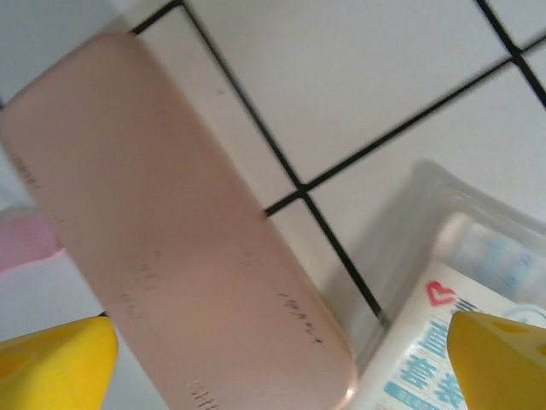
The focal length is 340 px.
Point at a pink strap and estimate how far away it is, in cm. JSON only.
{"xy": [29, 241], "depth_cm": 16.1}
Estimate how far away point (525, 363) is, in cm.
6.5
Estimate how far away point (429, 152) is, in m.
0.138
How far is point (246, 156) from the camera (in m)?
0.147
